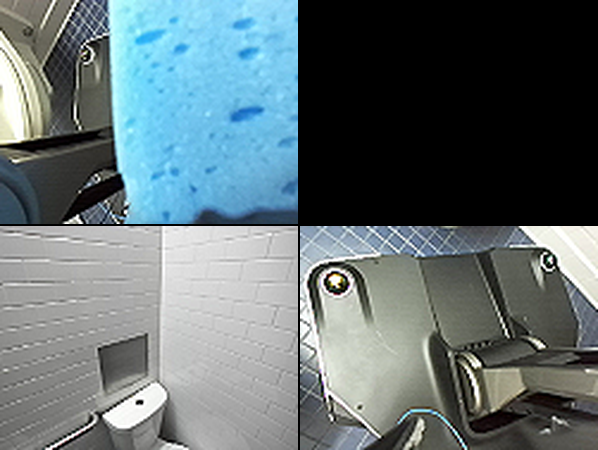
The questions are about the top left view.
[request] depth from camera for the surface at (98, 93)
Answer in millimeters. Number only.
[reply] 610
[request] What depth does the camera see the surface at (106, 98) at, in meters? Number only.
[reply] 0.592
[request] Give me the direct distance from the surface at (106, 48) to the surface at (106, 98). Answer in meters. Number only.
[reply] 0.152
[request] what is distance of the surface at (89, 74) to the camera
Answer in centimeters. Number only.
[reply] 64.4
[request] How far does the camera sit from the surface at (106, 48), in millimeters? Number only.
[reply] 616
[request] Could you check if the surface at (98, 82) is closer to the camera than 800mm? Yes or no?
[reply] Yes
